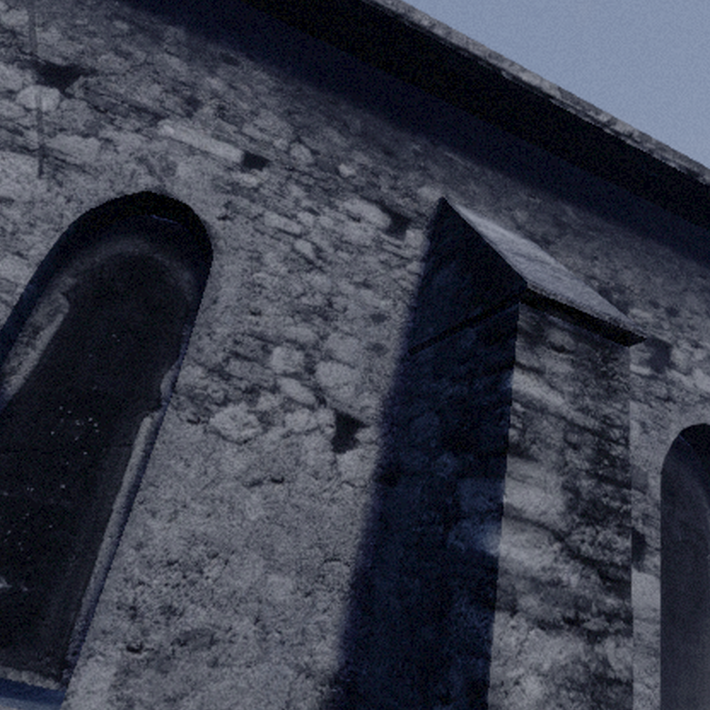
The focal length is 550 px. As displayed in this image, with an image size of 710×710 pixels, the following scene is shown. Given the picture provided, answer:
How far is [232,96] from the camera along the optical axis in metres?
3.59

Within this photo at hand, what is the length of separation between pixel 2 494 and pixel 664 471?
4.68 m

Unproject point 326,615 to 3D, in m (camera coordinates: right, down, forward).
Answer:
(-0.16, 1.35, 3.11)

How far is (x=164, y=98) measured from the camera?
341 centimetres

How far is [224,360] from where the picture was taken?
3.19 meters

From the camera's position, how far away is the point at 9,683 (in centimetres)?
279

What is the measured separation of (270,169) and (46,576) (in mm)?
2675

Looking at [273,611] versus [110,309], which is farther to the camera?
[110,309]

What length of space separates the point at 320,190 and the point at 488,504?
7.63 feet

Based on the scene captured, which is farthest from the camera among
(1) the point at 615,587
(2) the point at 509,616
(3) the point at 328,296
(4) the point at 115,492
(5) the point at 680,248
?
(5) the point at 680,248

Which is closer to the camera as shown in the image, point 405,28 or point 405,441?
point 405,441

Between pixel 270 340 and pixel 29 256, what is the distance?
4.65 feet

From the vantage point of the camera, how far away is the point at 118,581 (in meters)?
2.79

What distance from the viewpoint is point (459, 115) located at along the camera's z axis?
4301mm

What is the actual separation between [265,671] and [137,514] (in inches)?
39.6

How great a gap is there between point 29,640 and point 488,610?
2286 mm

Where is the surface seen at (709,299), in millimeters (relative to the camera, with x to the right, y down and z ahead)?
(3059, -506, 4803)

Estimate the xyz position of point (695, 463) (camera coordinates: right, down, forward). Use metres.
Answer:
(2.82, 0.86, 4.79)

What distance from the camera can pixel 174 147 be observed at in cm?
336

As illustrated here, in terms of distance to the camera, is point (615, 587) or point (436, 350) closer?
point (615, 587)

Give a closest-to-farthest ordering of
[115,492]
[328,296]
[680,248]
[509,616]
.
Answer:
[509,616], [115,492], [328,296], [680,248]

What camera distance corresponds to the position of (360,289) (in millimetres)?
3616

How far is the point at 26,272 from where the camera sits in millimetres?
2902
